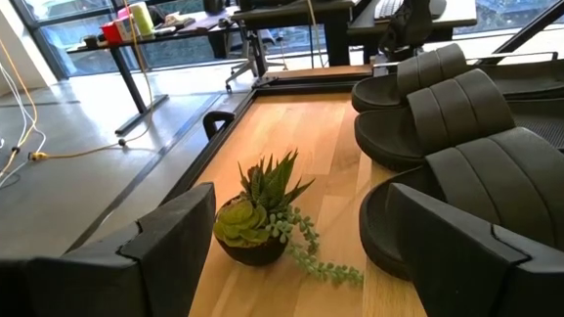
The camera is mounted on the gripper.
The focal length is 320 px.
1. If you counted objects on each side of the photo's vertical midline, which side's count, left or right, would leave out the black slide @ column 457, row 112?
left
2. If motion from the black slide @ column 457, row 112's position to the small potted plant @ column 258, row 218's position continued one more equal step, would it end up to the left or right of the small potted plant @ column 258, row 218?
left
